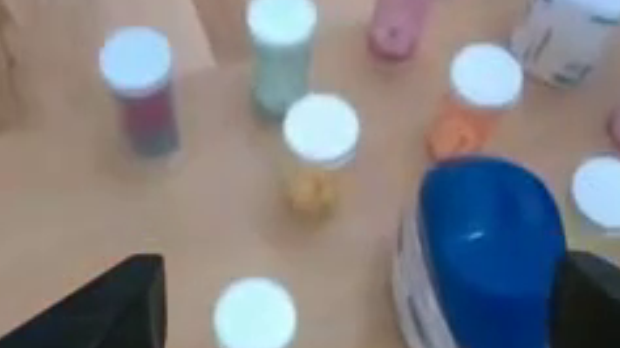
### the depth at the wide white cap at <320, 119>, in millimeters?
301 millimeters

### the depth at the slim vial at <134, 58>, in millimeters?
310 millimeters

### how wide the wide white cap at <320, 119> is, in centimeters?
2.6 centimeters

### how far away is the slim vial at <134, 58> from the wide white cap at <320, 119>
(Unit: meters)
0.071 meters

